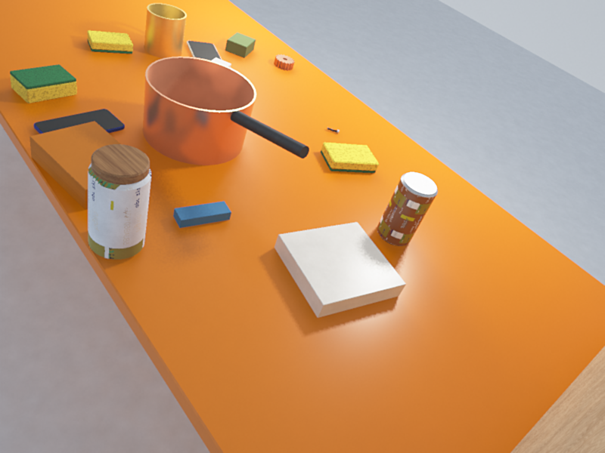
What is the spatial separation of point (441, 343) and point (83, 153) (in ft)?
2.06

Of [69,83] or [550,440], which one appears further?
[69,83]

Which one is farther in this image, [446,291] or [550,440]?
[446,291]

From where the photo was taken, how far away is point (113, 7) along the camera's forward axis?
1341 mm

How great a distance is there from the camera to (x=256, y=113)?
1.12 metres

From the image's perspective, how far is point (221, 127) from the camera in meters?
0.89

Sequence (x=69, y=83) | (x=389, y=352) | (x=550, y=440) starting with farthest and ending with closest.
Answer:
1. (x=69, y=83)
2. (x=389, y=352)
3. (x=550, y=440)

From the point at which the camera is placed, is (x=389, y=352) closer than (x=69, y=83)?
Yes

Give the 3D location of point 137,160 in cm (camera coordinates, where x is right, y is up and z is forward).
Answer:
(-21.1, 8.5, 64.3)

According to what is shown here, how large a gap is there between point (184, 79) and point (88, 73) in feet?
0.72

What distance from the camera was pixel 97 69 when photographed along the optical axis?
108.0cm

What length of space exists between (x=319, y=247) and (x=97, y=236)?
1.075ft

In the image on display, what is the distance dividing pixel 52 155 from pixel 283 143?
14.03 inches

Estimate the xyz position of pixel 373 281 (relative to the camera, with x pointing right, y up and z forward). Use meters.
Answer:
(0.109, -0.084, 0.774)

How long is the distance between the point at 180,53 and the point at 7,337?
83.1 cm

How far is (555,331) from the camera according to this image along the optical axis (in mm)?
849

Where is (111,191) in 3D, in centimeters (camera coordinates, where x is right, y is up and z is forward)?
(-23.6, 4.3, 62.1)

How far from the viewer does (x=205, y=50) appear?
4.192 ft

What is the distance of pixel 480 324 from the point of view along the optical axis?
2.665ft

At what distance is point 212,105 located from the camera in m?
1.05

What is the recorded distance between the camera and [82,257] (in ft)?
4.96

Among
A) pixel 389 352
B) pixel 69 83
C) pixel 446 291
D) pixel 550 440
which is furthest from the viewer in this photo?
pixel 69 83

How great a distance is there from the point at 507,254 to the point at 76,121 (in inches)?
33.32
